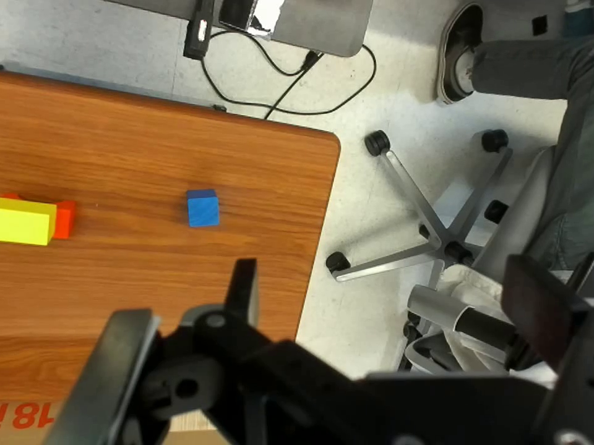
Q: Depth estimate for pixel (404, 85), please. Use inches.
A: 48
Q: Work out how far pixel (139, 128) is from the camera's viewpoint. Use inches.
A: 17
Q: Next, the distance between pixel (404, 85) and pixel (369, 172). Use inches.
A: 10
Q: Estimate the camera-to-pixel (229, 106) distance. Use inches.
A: 45
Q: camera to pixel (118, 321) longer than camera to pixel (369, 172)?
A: no
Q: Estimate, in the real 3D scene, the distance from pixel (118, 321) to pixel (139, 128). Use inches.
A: 14
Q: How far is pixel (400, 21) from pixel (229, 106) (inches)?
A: 19
